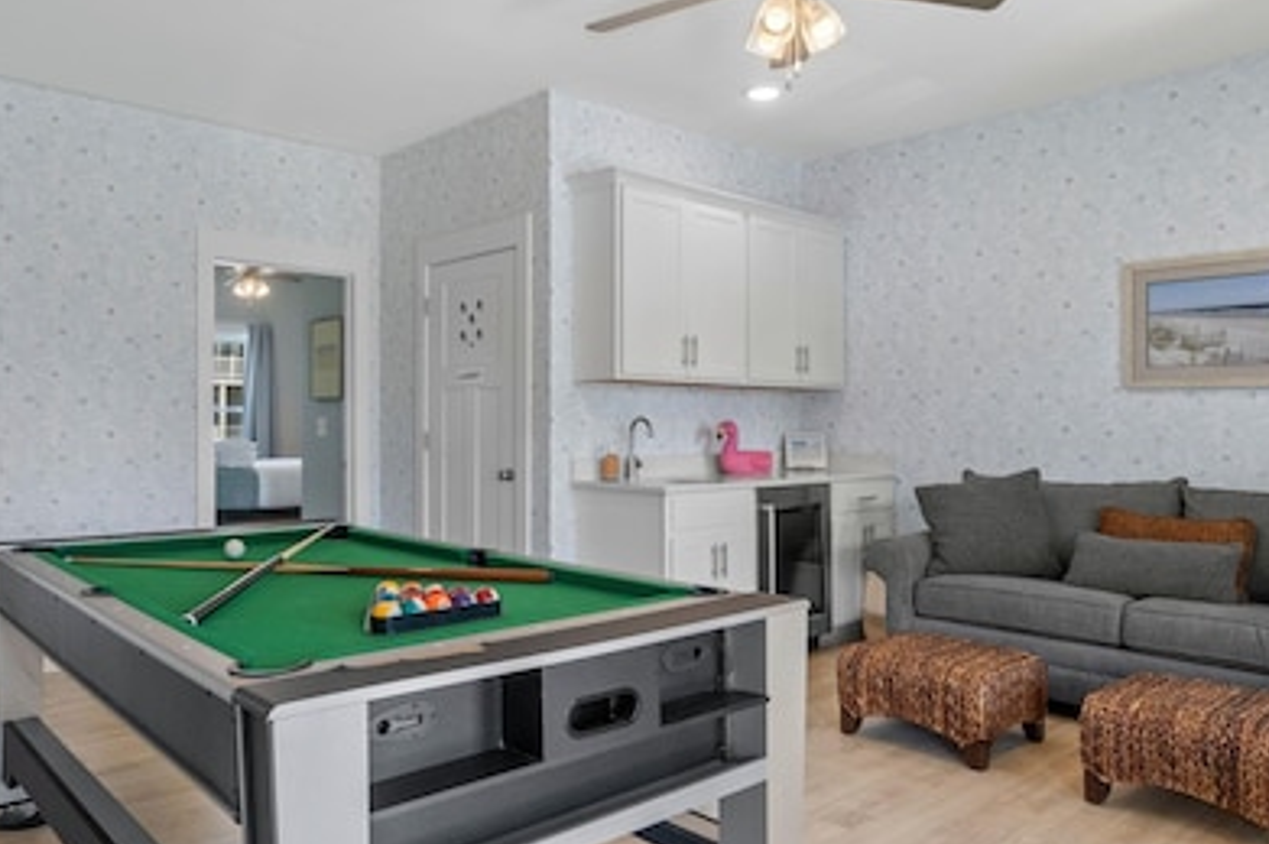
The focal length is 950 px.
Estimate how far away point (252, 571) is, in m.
2.020
